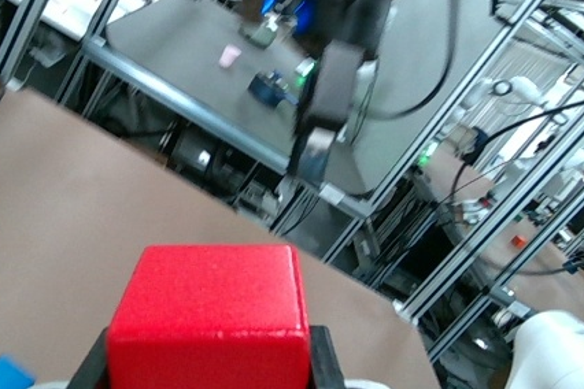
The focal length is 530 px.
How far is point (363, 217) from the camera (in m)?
1.765
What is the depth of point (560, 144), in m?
1.210
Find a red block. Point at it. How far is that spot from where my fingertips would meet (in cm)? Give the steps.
Where the fingertips would meet: pixel (213, 354), depth ≈ 16.4 cm
Red block: pixel (207, 329), depth ≈ 12.6 cm
Forward = object depth − fingertip depth = 12.6 − 16.4 = -3.8 cm
Right of the fingertips ≈ 0.1 cm
Down from the fingertips ≈ -2.1 cm
Total distance = √(forward² + right² + down²) = √((-3.8)² + 0.1² + (-2.1)²) = 4.3 cm
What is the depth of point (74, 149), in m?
1.061
